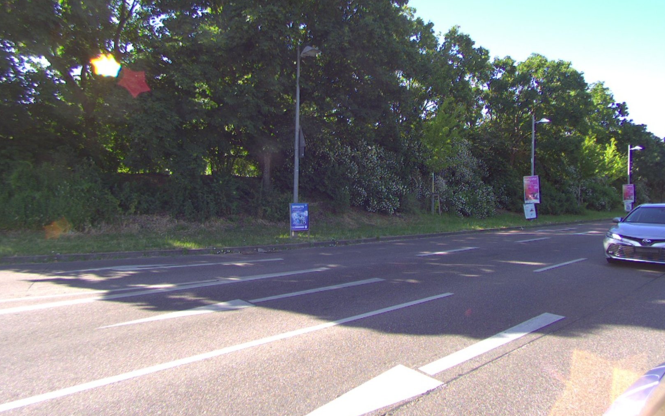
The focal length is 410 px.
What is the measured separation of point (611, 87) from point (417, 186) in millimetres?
39942

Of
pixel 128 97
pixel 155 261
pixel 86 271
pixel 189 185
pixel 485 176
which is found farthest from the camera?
pixel 485 176

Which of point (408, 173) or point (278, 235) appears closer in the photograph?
point (278, 235)

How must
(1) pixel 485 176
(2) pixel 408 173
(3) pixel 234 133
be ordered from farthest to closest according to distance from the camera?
1. (1) pixel 485 176
2. (2) pixel 408 173
3. (3) pixel 234 133

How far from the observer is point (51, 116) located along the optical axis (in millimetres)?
13685

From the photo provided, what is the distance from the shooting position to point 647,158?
51.2 metres

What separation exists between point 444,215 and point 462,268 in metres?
15.0

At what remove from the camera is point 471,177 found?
27.0 metres

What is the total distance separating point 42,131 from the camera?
49.0ft

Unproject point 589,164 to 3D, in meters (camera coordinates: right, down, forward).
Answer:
(22.64, -3.76, 37.64)

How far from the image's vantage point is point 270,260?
9.57 meters

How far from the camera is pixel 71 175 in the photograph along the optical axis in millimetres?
12557

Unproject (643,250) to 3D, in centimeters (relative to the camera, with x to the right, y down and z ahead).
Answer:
(677, 89, 945)

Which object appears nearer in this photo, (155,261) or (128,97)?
(155,261)

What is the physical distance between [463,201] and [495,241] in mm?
10491

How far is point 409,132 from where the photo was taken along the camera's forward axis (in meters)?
25.7

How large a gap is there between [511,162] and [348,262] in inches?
1015

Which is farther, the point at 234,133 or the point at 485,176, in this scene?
the point at 485,176

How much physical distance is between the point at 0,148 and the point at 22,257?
26.0 feet

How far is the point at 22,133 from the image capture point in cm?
1338

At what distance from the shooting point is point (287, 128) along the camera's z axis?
47.2 feet

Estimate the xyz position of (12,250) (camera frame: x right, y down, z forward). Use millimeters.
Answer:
(-7453, 958, 9037)

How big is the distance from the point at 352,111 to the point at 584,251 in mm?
8450
